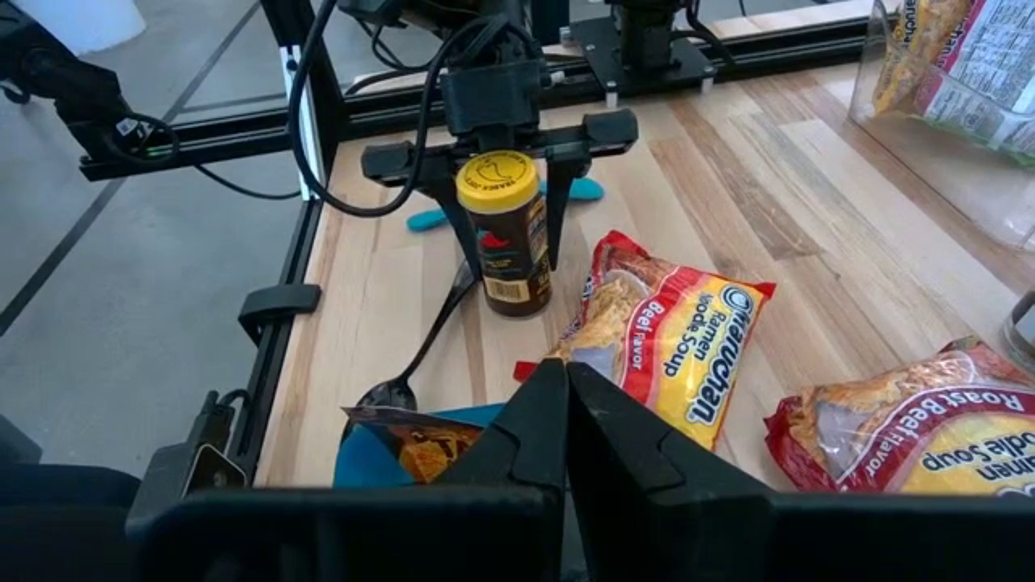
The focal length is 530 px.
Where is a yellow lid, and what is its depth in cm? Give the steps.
Pixel: (497, 178)
Edge pixels: (456, 181), (537, 181)
Size in pixels = 537 − 456 = 81 px
Real size ≈ 4.9 cm
Depth = focal length × real size ÷ size in pixels = 530 × 4.9 ÷ 81 = 32.1 cm
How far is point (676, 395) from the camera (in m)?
0.277
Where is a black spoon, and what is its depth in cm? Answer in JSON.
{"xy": [393, 393], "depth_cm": 31.5}
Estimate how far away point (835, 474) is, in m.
0.244
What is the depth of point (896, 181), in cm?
43.8
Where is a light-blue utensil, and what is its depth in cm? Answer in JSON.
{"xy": [587, 191], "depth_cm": 46.3}
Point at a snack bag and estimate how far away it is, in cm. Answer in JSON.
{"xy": [925, 429], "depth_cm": 23.3}
